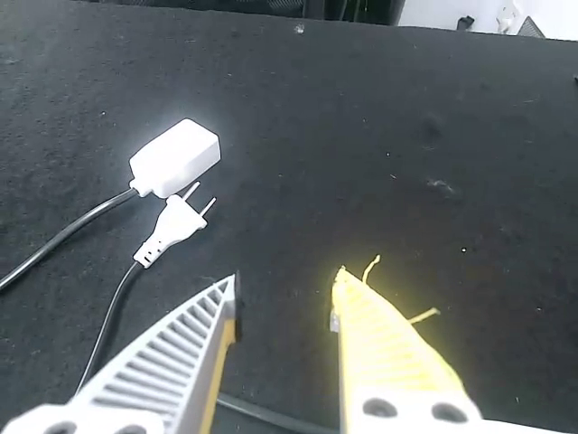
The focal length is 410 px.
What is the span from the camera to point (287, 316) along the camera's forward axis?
19.8cm

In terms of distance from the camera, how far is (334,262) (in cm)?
21.8

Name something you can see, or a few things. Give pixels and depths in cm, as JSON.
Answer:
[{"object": "loose plug", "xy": [172, 231], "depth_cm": 20.9}]

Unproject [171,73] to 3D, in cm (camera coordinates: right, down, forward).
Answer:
(-8.0, -10.3, 30.8)

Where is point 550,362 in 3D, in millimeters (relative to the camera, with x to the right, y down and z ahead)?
(127, 70, 192)

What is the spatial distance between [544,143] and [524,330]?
0.497 feet

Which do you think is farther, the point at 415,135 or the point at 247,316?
the point at 415,135

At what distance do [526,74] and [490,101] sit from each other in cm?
5.7

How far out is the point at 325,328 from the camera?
0.195 m

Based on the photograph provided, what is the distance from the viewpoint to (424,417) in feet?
0.233

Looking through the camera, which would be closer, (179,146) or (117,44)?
(179,146)

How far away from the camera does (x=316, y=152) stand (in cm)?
26.7

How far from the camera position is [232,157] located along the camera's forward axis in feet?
0.850

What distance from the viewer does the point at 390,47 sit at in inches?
13.75

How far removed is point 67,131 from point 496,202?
27.1 cm

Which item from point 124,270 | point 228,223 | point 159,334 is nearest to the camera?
point 159,334

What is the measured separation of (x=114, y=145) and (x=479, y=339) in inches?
9.11

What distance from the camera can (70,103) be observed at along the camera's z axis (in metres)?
0.280
